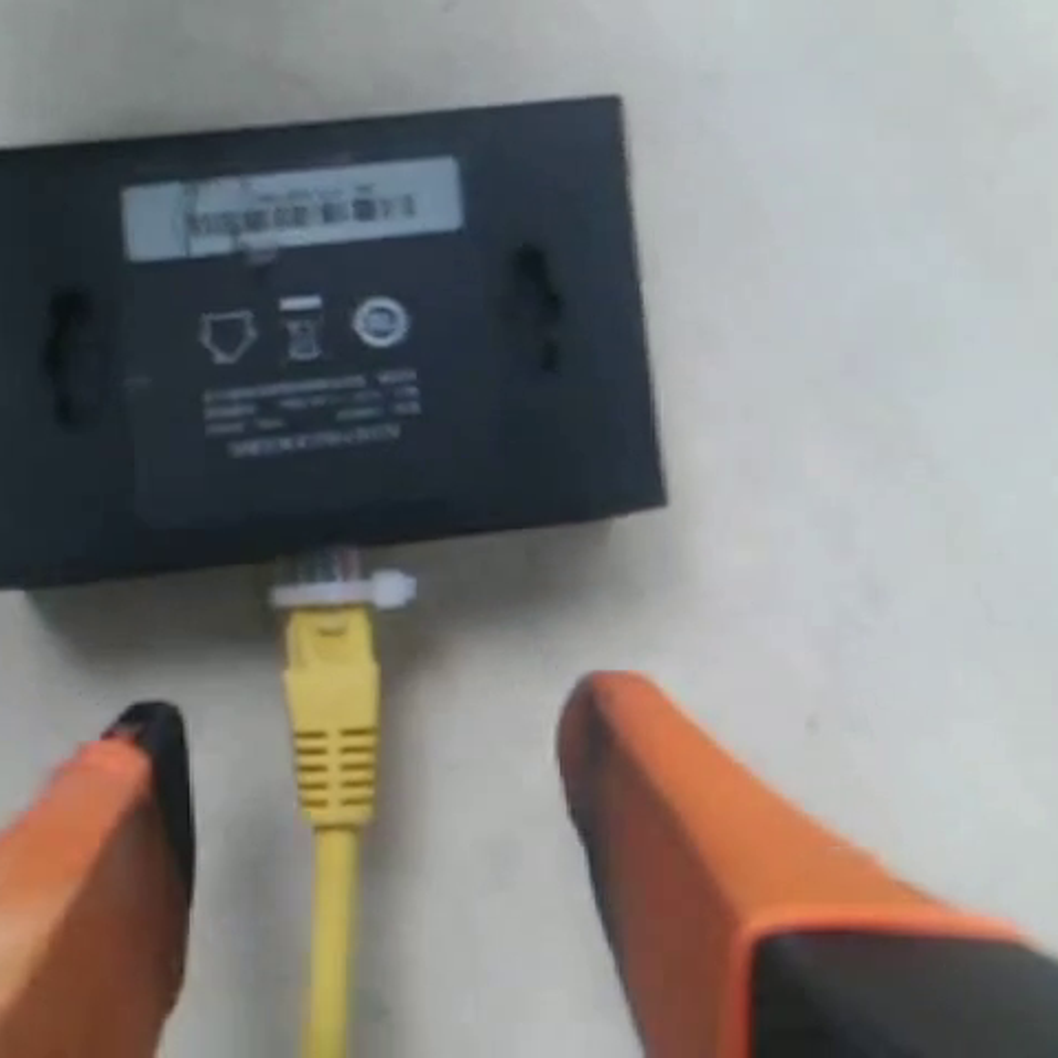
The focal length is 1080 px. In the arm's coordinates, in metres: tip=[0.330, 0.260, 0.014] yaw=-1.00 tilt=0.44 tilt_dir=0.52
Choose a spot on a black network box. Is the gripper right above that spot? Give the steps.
Black network box: pixel (261, 342)
Going straight down, the gripper lands at: (386, 772)
Error right in the picture ≈ -0.017 m
Error up in the picture ≈ 0.051 m
Picture right, in the arm's axes = (cos(yaw), sin(yaw)) = (cos(-1.00), sin(-1.00)) = (0.540, -0.841)
Picture up, in the arm's axes = (-sin(yaw), cos(yaw)) = (0.841, 0.540)
Move = error right × picture right + error up × picture up = -0.017 × (0.540, -0.841) + 0.051 × (0.841, 0.540) = (0.034, 0.042) m
New position = tip + move = (0.330, 0.260) + (0.034, 0.042) = (0.364, 0.302) m
Length of the move = √(0.034² + 0.042²) = 0.054 m
Lined up (within 0.02 m)? 0.054 ≥ 0.02, so no
